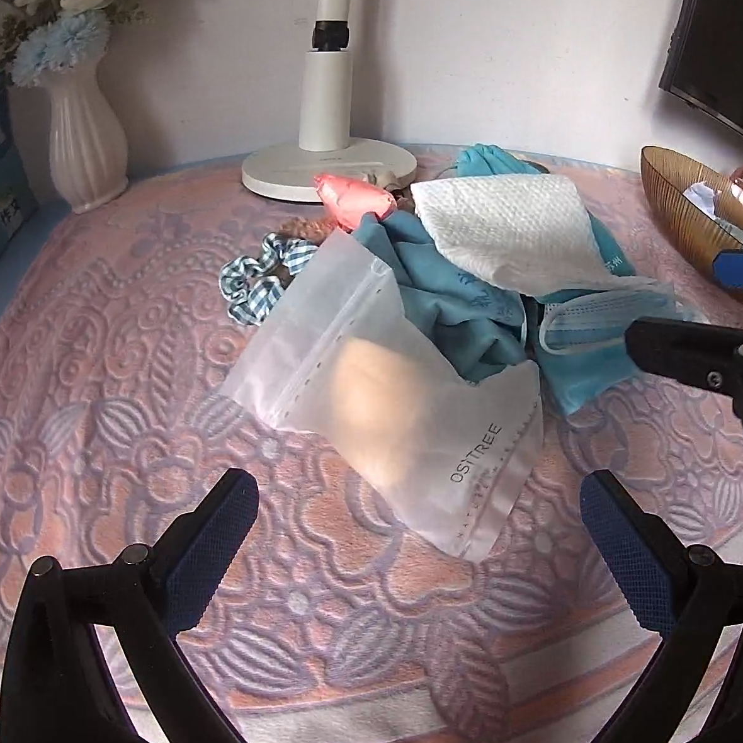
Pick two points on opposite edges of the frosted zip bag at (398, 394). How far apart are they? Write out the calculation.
True size ~ 12.4 cm
Opposite edges: (274, 308), (524, 482)
Apparent size = sqrt((524 - 274)**2 + (482 - 308)**2) = 305 px
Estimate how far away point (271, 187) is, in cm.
25.5
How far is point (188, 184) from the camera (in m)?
0.277
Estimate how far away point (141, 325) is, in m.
0.178
